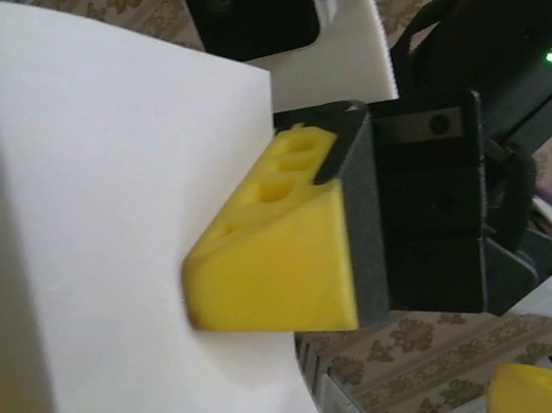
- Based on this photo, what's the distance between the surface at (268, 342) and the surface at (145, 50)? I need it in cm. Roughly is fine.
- The surface at (145, 50) lies at a distance from the surface at (268, 342) of about 7 cm.
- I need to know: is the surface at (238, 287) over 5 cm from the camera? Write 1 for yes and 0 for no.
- 1
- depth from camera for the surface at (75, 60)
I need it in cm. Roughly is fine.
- The photo places the surface at (75, 60) at a depth of 7 cm.
